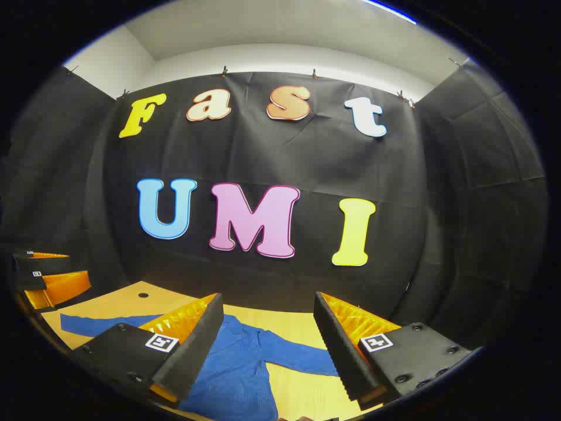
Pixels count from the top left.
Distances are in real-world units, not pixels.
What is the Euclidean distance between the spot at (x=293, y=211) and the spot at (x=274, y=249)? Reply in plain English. Roughly 186 mm.
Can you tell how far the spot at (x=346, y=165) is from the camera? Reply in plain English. Around 728 mm.
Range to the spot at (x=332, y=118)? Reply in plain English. About 749 mm.
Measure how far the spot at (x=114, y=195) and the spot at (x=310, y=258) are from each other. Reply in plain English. It comes to 1124 mm.
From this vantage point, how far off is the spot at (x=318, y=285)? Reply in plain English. Maybe 718 mm.
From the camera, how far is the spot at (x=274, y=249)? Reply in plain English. 719 mm from the camera.
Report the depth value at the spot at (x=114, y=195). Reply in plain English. I'd estimate 767 mm.
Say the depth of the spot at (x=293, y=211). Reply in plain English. The depth is 717 mm.
